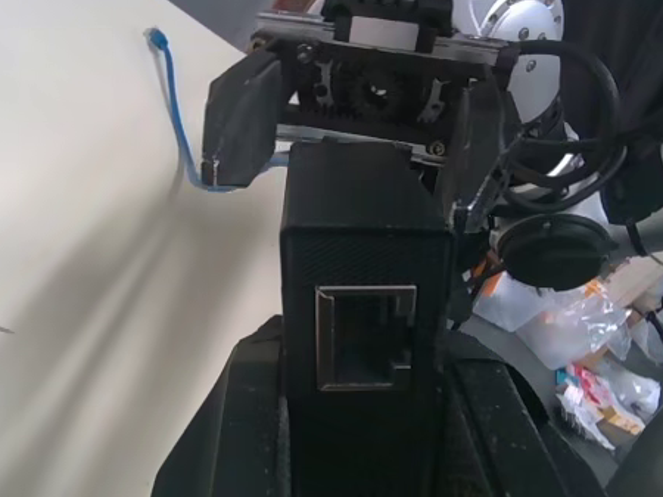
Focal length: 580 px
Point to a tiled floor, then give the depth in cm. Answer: No tiled floor in view, so I can't say.
What is the depth value of the spot at (x=503, y=158)? (in cm) Use a full sentence. Answer: The estimated depth of the spot at (x=503, y=158) from the camera is 12.9 cm.
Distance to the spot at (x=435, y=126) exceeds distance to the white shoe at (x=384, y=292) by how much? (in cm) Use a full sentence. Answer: I can't find the white shoe in this picture.
